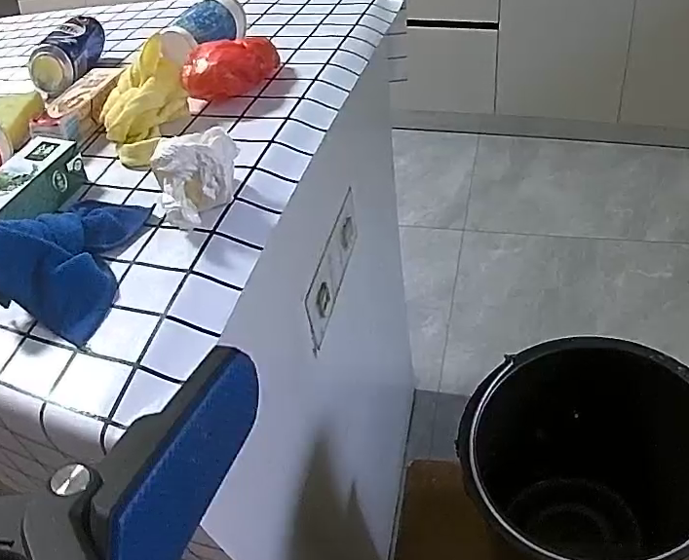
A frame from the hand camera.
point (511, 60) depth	1.7 metres
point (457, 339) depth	1.3 metres
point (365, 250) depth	0.7 metres
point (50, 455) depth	0.3 metres
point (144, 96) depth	0.4 metres
